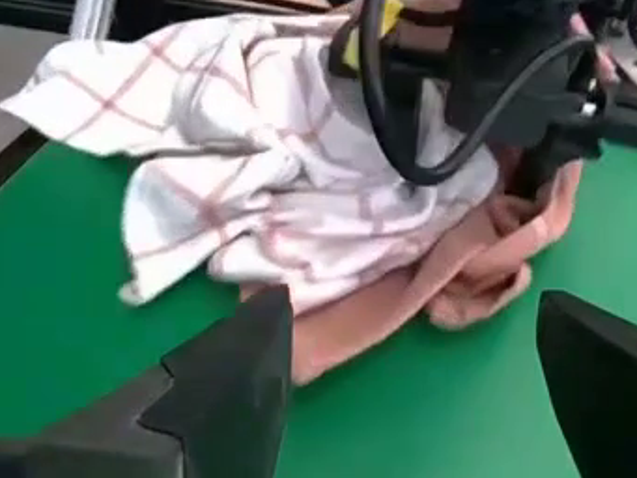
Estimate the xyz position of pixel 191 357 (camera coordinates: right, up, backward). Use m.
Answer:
(-0.016, -0.015, -0.077)

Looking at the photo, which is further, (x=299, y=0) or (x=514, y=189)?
(x=299, y=0)

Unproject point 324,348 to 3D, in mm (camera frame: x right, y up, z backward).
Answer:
(3, -50, -284)

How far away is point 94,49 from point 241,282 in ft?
0.701

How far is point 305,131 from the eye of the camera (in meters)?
0.338

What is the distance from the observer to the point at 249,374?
7.7cm

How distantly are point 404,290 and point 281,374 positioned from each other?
8.32 inches

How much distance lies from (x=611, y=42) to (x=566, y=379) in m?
0.447

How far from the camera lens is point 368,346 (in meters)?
0.306

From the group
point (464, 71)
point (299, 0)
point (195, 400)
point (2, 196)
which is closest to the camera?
point (195, 400)

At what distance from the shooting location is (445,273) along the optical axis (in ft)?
0.958

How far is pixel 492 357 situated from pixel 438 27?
16.4cm

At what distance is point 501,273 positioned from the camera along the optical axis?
0.295 m

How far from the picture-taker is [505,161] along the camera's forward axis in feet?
0.996

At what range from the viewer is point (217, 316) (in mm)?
317

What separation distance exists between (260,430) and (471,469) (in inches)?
8.00

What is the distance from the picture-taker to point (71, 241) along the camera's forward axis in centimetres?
35.5

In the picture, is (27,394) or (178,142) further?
(178,142)

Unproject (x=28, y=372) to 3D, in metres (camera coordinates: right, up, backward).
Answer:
(-0.133, -0.061, -0.290)

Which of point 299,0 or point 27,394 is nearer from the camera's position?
point 27,394

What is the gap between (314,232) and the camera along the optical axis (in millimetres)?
316

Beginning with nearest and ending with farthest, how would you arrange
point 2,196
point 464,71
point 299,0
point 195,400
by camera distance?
point 195,400 < point 464,71 < point 2,196 < point 299,0

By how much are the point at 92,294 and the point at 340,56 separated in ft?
0.585
